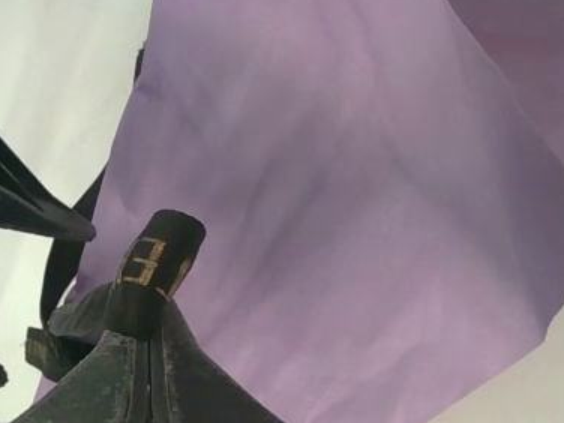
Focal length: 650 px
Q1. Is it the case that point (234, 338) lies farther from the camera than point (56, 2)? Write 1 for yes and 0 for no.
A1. 0

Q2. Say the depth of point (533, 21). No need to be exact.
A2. about 24 centimeters

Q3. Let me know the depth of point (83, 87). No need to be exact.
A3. about 43 centimeters

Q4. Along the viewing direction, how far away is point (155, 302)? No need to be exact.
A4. about 12 centimeters

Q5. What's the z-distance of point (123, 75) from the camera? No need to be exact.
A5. about 41 centimeters

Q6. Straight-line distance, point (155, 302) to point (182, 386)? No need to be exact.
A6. about 4 centimeters

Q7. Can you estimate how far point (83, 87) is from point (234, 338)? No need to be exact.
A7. about 23 centimeters

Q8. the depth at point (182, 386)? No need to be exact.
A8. about 9 centimeters

